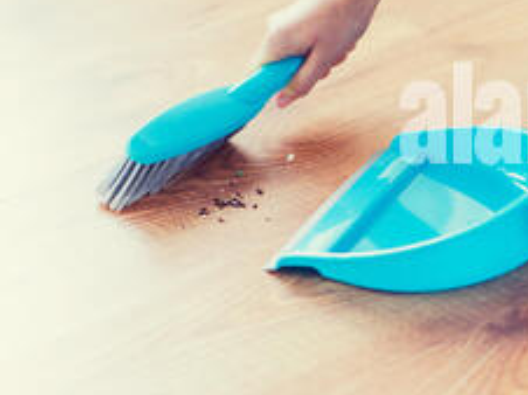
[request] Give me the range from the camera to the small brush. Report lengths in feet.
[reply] 4.5 feet
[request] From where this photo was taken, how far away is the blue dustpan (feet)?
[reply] 4.5 feet
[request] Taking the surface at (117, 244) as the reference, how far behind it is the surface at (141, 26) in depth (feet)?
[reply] 0.9 feet
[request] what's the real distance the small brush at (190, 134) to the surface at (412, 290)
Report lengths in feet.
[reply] 0.7 feet
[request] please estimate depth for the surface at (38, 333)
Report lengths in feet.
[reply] 4.2 feet
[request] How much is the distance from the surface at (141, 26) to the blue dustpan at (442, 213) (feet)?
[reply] 1.3 feet
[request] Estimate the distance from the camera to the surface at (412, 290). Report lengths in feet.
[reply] 4.3 feet
